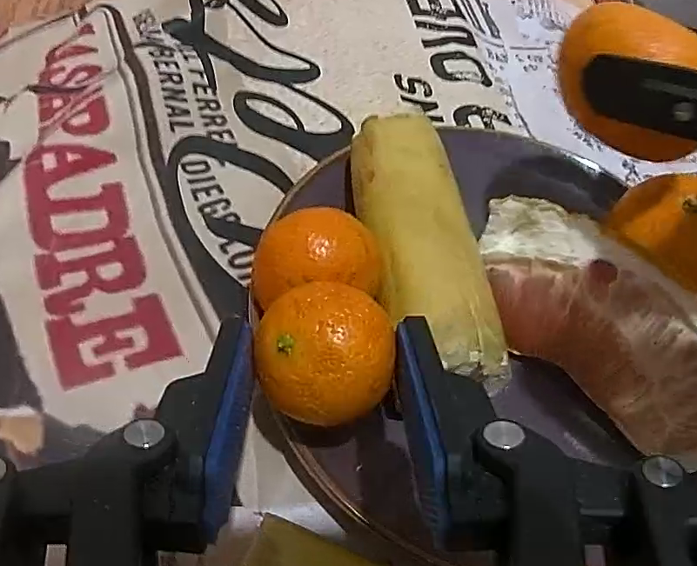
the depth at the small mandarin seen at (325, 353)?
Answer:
4.4 in
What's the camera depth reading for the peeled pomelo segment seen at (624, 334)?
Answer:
6.0 in
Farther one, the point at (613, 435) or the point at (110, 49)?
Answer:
the point at (110, 49)
